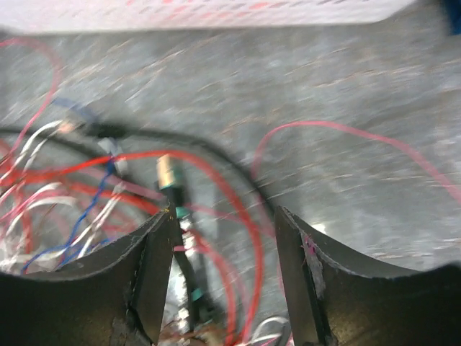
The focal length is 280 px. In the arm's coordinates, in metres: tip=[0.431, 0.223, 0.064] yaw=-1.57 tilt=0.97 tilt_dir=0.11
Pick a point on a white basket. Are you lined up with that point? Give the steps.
White basket: pixel (23, 16)
Going straight down, the gripper lands at: (236, 209)
Offset right in the image ≈ -0.164 m
Offset up in the image ≈ 0.151 m
Image right, in the arm's axes = (cos(yaw), sin(yaw)) = (cos(-1.57), sin(-1.57)) = (0.001, -1.000)
Image up, in the arm's axes = (-sin(yaw), cos(yaw)) = (1.000, 0.001)
Move = offset right * image right + offset up * image up = -0.164 * (0.001, -1.000) + 0.151 * (1.000, 0.001) = (0.151, 0.164) m
Goal = tip + move = (0.431, 0.223) + (0.151, 0.164) = (0.582, 0.387) m
Length of the move = sqrt(0.151^2 + 0.164^2) = 0.223 m
Lined up (within 0.02 m)? 0.223 >= 0.02, so no
